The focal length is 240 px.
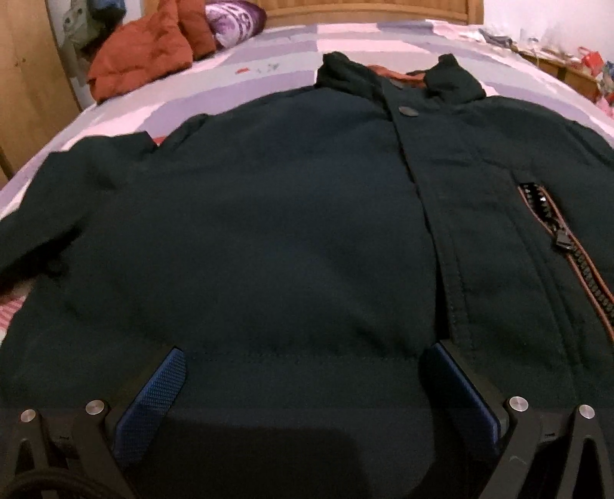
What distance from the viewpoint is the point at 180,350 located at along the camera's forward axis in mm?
102

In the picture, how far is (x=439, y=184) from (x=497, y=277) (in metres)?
0.07

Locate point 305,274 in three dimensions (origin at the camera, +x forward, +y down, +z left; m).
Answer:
(0.123, 0.009, 0.000)

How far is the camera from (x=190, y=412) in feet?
0.27

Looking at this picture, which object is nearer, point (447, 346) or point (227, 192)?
point (447, 346)

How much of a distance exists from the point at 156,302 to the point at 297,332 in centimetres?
8.0

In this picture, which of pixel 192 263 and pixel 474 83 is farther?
pixel 474 83

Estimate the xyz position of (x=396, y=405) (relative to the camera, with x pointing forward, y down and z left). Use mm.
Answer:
(84, 62, -38)

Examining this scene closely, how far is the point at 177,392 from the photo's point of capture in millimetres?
91

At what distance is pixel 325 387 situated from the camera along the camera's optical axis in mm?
96

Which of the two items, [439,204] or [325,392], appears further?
[439,204]

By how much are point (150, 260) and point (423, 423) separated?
0.16 metres

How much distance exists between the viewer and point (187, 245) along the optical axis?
0.437ft

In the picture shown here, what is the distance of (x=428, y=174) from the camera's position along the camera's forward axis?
150 mm

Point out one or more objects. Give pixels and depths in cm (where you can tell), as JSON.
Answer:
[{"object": "dark green padded jacket", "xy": [269, 230], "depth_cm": 13.6}, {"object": "checked bed", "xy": [269, 58]}]

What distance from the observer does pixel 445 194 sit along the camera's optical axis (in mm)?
139

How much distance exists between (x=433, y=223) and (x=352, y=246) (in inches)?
2.02

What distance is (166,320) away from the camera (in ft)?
0.38
